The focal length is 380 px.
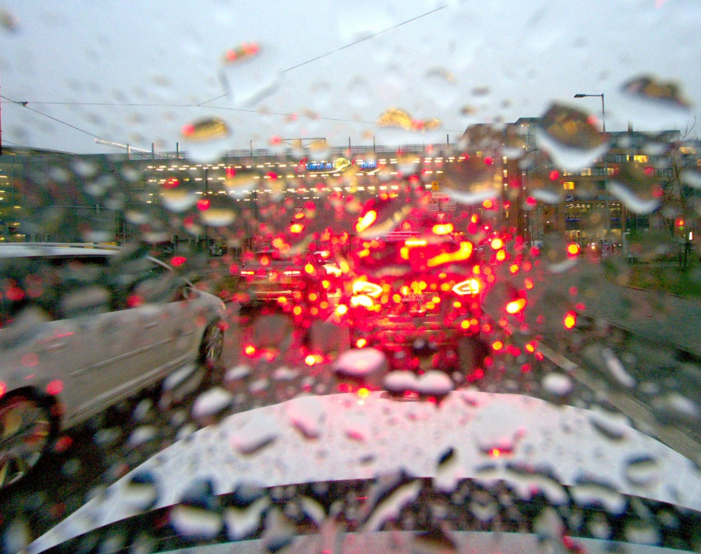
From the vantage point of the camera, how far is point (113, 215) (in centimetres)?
4203

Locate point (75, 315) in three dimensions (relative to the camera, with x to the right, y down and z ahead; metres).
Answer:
(-2.07, 0.27, 3.33)

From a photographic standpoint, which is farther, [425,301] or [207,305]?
[207,305]

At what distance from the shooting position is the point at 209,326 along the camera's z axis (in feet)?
17.7

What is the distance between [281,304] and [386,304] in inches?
236

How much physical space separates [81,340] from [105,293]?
0.53 metres

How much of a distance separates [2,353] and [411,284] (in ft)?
11.8

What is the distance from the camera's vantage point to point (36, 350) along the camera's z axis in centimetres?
303

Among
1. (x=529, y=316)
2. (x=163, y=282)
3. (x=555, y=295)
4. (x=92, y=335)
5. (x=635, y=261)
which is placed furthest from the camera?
(x=635, y=261)

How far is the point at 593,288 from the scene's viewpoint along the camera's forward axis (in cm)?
1031

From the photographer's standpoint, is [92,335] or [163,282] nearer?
[92,335]

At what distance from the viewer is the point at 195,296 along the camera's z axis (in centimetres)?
503

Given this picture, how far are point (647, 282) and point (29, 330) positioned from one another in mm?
14191

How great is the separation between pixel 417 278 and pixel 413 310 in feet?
1.30

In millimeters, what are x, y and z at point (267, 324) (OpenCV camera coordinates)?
(-2008, 1175, 10341)

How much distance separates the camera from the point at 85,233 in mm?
3715

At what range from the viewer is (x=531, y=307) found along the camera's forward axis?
8.80 meters

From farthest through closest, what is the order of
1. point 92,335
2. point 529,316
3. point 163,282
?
point 529,316 > point 163,282 > point 92,335

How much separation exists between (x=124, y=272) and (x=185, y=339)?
47.3 inches

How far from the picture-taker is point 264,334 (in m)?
10.3

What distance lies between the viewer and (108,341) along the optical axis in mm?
3600

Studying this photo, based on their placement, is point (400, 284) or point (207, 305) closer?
point (400, 284)

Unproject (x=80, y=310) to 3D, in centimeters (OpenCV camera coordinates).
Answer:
(-212, 24, 344)
